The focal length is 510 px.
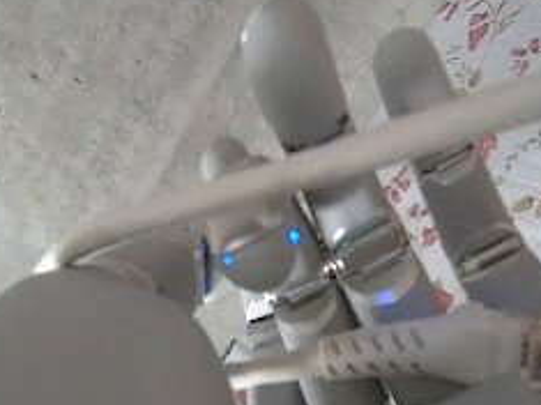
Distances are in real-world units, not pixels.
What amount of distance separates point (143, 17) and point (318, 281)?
0.701 m

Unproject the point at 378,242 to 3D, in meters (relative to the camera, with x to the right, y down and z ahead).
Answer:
(0.023, 0.008, 0.108)

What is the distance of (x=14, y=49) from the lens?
27.72 inches

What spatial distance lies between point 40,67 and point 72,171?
0.443 ft

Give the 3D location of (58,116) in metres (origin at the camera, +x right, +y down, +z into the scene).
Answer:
(-0.300, -0.107, 0.746)

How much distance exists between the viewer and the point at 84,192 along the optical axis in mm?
790

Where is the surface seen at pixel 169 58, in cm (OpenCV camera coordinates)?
(-14.7, -18.3, 77.4)

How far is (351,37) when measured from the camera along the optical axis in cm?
85.7

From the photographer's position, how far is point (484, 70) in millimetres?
668

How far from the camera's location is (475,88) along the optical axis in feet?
2.186

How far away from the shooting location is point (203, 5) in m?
0.768

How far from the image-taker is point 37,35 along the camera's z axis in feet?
2.323

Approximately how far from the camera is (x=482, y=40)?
695mm

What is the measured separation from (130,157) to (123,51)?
13.8cm

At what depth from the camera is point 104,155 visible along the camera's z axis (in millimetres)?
784
